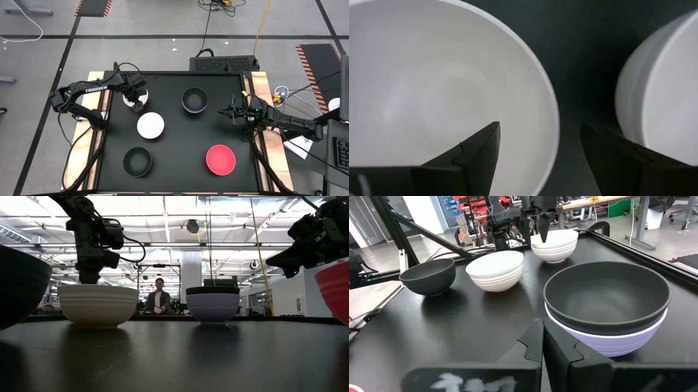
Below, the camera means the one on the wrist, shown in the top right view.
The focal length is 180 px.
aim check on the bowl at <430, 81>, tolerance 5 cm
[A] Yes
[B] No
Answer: B
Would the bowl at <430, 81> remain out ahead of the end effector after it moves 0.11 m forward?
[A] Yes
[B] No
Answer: B
